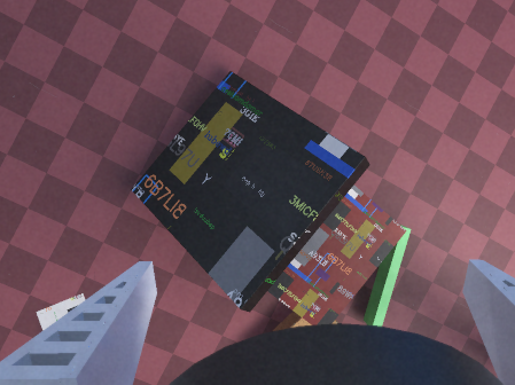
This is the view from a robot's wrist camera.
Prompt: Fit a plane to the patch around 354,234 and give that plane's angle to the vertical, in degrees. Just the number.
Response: 90

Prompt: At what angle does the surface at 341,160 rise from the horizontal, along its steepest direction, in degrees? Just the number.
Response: 45

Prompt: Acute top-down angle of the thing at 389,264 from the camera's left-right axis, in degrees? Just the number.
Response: 74

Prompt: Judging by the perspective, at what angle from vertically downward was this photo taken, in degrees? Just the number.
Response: 11

